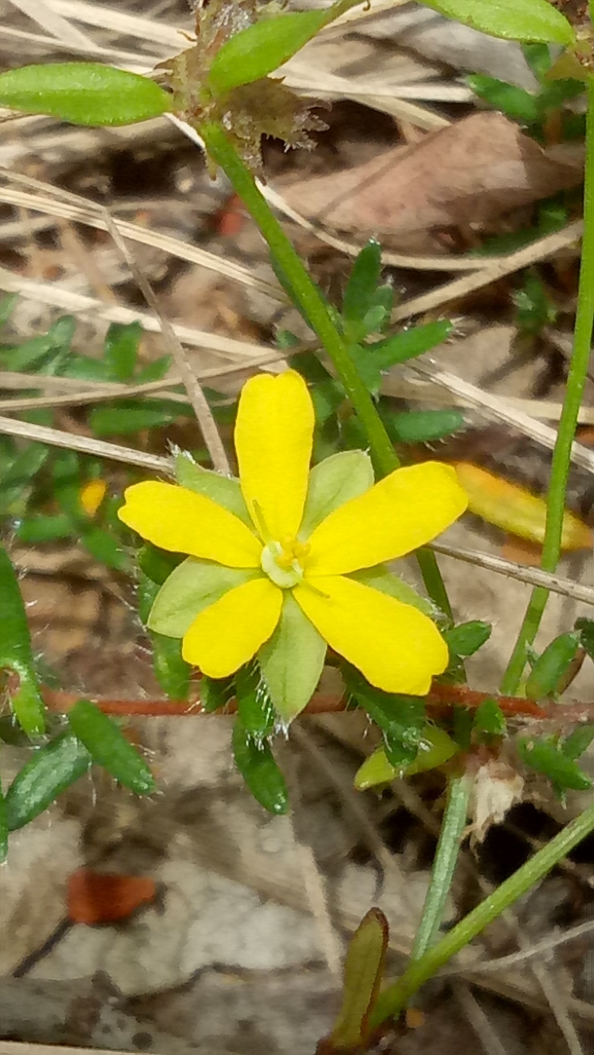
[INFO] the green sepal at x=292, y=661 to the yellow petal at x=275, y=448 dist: 0.010 meters
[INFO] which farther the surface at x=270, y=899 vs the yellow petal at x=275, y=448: the surface at x=270, y=899
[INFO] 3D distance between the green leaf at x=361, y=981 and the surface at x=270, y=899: 0.017 meters
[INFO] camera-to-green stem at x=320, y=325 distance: 0.072 meters
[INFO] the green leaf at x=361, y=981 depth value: 0.076 meters
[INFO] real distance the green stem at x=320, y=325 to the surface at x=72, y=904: 0.043 meters
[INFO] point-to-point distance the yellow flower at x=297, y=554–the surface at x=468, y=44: 0.047 meters
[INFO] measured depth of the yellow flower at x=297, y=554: 0.068 meters
